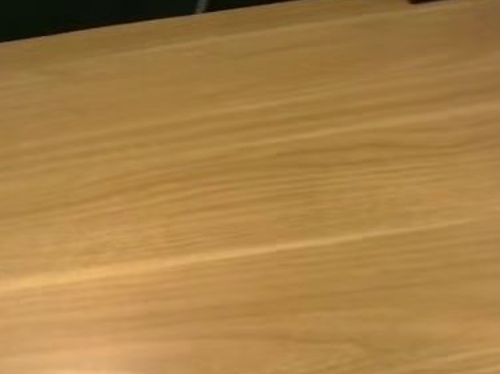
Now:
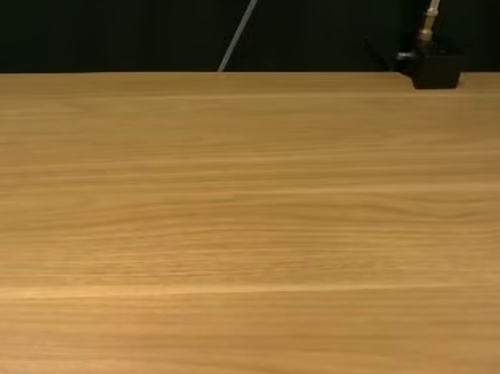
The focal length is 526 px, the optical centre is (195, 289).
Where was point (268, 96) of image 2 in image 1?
[252, 35]
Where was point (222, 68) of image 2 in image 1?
[201, 9]
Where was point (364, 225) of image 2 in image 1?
[365, 166]
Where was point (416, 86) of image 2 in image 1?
[411, 1]
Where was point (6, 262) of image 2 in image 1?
out of view
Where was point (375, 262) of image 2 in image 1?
[379, 206]
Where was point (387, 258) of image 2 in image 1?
[392, 200]
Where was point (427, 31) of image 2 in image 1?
out of view
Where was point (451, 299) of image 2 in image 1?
[463, 238]
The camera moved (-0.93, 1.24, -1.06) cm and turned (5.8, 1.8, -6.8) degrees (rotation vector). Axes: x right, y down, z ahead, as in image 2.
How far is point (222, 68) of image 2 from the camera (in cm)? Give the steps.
Match in image 1: (201, 9)
Lens distortion: small
Corrected for the turn = (201, 9) rotated by (-5.8, -1.8, 6.8) degrees = (213, 76)
Parallax in x = 213 - 222 = -9 px, too small to triangulate
Estimated depth ≈ 57.9 cm
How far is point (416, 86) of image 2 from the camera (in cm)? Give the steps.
Match in image 1: (411, 1)
Lens distortion: too large to triangulate
Estimated depth ≈ 54.6 cm
